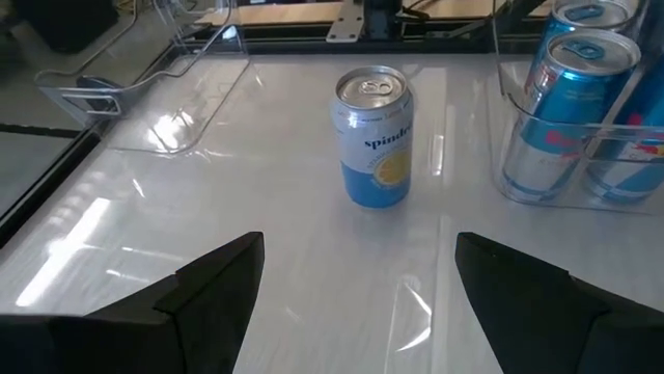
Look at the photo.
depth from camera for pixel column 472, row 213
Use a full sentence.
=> Seen from the camera, pixel column 472, row 213 lies at a depth of 31.6 centimetres.
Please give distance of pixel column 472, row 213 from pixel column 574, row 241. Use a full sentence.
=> As the crow flies, pixel column 472, row 213 to pixel column 574, row 241 is 8.4 centimetres.
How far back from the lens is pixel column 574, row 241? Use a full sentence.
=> The range from the camera to pixel column 574, row 241 is 28.5 centimetres.
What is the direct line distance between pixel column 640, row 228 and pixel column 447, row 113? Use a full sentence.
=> Between pixel column 640, row 228 and pixel column 447, row 113, the distance is 21.4 centimetres.
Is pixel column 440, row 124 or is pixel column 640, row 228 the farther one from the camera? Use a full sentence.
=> In this photo, of pixel column 440, row 124 and pixel column 640, row 228, the more distant one is pixel column 440, row 124.
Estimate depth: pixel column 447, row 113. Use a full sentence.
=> Along the camera's viewing axis, pixel column 447, row 113 is 40.5 centimetres out.
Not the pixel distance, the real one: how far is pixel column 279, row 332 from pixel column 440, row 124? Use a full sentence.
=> The segment joining pixel column 279, row 332 and pixel column 440, row 124 has a length of 28.5 centimetres.
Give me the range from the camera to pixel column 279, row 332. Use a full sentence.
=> Looking through the camera, pixel column 279, row 332 is about 27.5 centimetres away.
